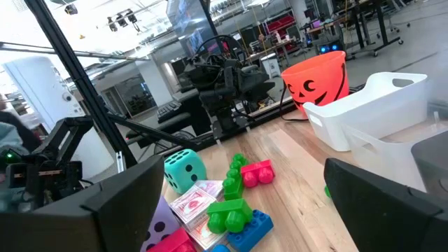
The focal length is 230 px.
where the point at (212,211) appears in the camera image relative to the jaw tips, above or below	Below.
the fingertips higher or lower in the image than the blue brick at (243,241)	Higher.
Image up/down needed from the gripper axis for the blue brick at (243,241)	Down.
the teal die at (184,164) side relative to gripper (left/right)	Left.
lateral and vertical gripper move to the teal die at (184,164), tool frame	Left 4 inches; down 8 inches.
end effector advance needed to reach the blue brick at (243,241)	5 inches.
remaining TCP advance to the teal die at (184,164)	14 inches.
